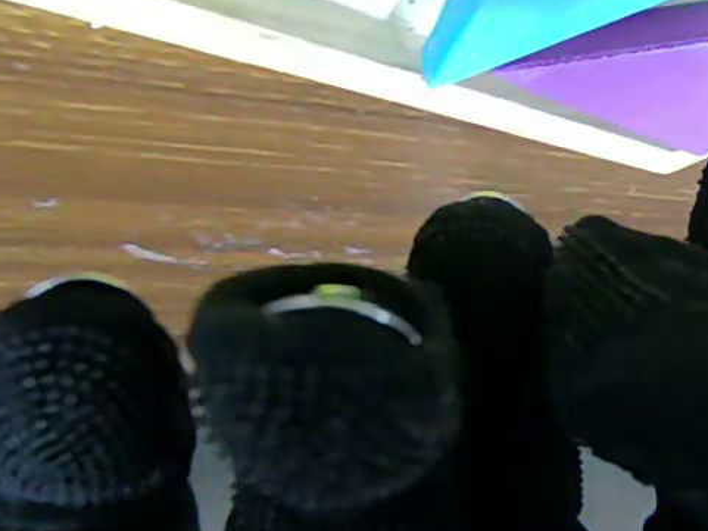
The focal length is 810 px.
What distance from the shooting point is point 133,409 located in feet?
0.28

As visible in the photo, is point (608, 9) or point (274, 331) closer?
point (274, 331)

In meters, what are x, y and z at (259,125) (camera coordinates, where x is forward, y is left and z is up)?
(0.173, 0.019, 0.029)

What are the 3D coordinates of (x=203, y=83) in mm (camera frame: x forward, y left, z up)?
(155, 27, 34)

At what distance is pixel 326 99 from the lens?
165 mm

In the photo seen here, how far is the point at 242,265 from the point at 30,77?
11.4 cm

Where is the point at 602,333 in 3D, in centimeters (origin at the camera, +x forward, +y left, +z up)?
(8.4, -2.7, -0.7)

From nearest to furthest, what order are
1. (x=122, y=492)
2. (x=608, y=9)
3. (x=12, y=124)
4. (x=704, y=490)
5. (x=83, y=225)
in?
(x=704, y=490) → (x=122, y=492) → (x=608, y=9) → (x=12, y=124) → (x=83, y=225)

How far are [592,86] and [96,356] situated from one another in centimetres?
10.7

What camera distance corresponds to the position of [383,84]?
0.476ft

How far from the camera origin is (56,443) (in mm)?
85

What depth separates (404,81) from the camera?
0.14 metres

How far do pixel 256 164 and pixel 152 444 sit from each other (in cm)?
11.0

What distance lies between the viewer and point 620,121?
16.4 centimetres

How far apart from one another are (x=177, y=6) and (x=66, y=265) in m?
0.14

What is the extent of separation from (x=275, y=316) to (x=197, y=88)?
95 millimetres

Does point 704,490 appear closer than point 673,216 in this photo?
Yes

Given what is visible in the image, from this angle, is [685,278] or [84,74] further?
[84,74]

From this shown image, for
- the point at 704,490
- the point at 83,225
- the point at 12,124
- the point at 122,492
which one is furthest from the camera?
the point at 83,225

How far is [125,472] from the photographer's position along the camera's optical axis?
8.9 centimetres

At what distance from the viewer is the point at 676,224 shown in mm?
258

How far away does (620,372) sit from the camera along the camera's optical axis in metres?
0.08

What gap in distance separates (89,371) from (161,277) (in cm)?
18.0
